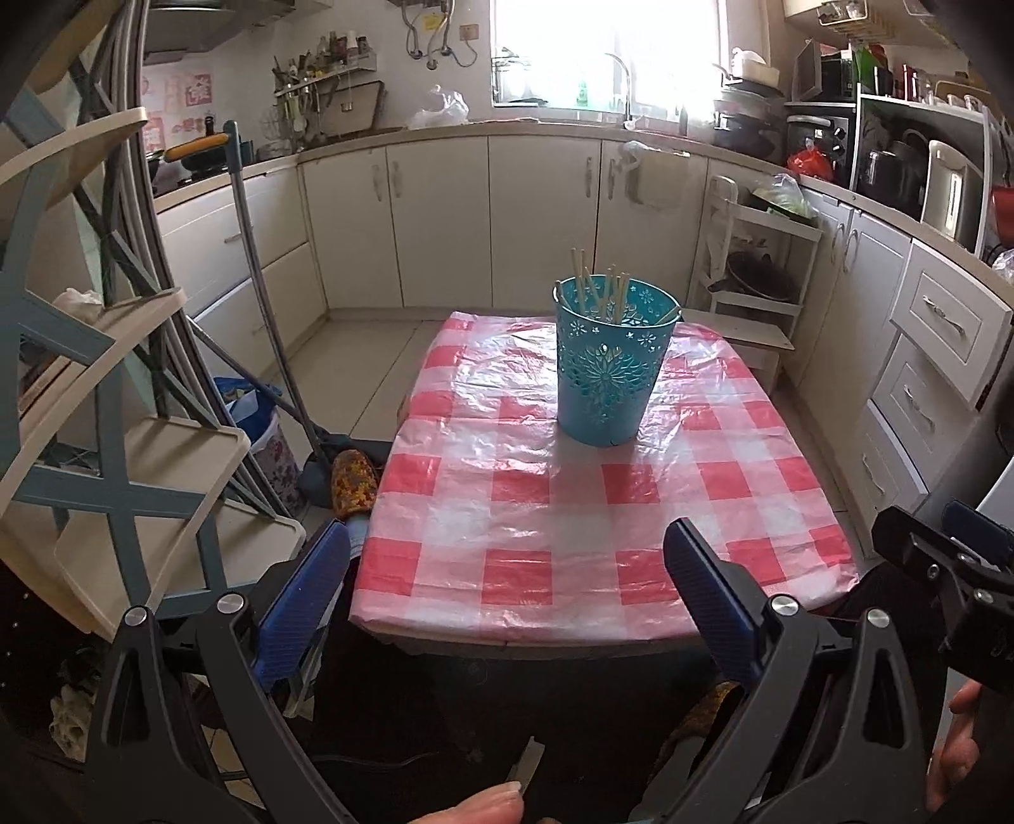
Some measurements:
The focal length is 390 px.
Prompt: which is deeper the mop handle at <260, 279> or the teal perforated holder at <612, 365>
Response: the mop handle

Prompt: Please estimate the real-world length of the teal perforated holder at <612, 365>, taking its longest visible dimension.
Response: roughly 7.7 inches

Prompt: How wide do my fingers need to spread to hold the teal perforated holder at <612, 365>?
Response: roughly 4.3 inches

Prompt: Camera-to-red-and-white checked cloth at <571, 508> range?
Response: roughly 14.5 inches

